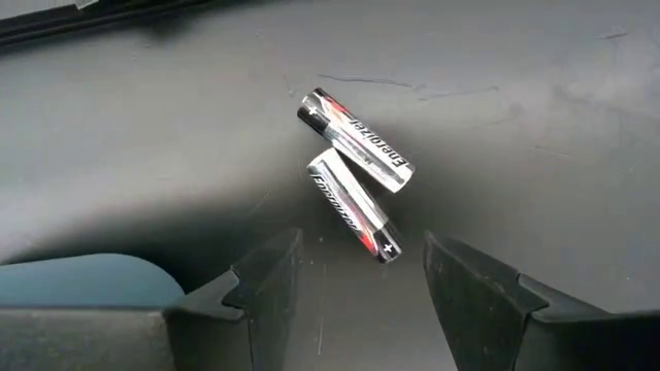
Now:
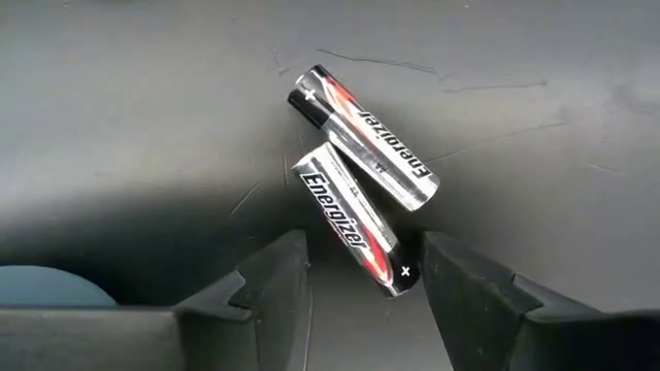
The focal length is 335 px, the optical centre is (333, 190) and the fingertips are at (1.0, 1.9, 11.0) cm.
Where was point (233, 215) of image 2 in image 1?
[258, 208]
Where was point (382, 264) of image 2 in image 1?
[374, 239]
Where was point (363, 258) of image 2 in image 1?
[359, 235]
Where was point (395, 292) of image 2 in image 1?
[387, 257]
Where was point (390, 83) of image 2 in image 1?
[374, 99]
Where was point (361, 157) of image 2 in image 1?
[355, 154]
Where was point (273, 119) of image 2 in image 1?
[287, 131]
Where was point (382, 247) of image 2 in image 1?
[375, 225]
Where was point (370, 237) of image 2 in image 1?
[362, 217]
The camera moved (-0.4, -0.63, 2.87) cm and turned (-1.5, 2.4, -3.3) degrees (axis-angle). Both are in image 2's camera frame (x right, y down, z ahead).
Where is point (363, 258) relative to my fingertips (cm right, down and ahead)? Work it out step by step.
In image 1: (359, 235)
Lens distortion: small
With the camera's turn undone = (359, 235) rotated by (1.5, -2.4, 3.3) degrees = (343, 227)
Shift in y = 227 − 258 = -31 px
Pixels from centre = 227 − 190 = 37 px
Depth = (focal length × move down − pixels from centre × move ahead) / shift = (335 × (-0.63) − 37 × 2.87) / (-31) = (-211.05 − 106.19) / (-31) = -317.24 / (-31) = 10.2 cm
Right of the camera = (x − centre x) × depth / focal length = (363 − 333) × 10.2 / 335 = 0.9 cm
Down from the camera = (y − centre y) × depth / focal length = (258 − 190) × 10.2 / 335 = 2.1 cm
From the fingertips = (right, down, depth) − fingertips = (0.9, 2.1, 10.2) − (1.0, 1.9, 11.0) = (-0.1, 0.2, -0.8) cm
Between the fingers? yes
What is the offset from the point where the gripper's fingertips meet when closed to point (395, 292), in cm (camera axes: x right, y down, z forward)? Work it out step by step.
In image 1: (387, 257)
Lens distortion: small
With the camera's turn undone = (387, 257) rotated by (1.5, -2.4, 3.3) degrees = (369, 250)
Shift in y = 250 − 292 = -42 px
Pixels from centre = 250 − 190 = 60 px
Depth = (focal length × move down − pixels from centre × move ahead) / shift = (335 × (-0.63) − 60 × 2.87) / (-42) = (-211.05 − 172.2) / (-42) = -383.25 / (-42) = 9.1 cm
Right of the camera = (x − centre x) × depth / focal length = (395 − 333) × 9.1 / 335 = 1.7 cm
Down from the camera = (y − centre y) × depth / focal length = (292 − 190) × 9.1 / 335 = 2.8 cm
From the fingertips = (right, down, depth) − fingertips = (1.7, 2.8, 9.1) − (1.0, 1.9, 11.0) = (0.7, 0.9, -1.9) cm
Between the fingers? yes
